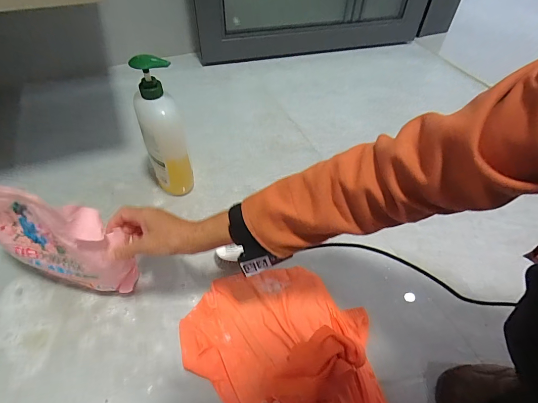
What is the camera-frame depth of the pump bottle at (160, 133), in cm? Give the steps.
Edge pixels: (145, 54), (175, 195)
Actual size parallel to the image plane ≈ 24.9 cm
Apparent size = √((175 − 145)² + (195 − 54)²) = 144 px
Focal length ≈ 330 px
Distance = focal length × actual size ÷ apparent size = 330 × 24.9 ÷ 144 = 57.1 cm
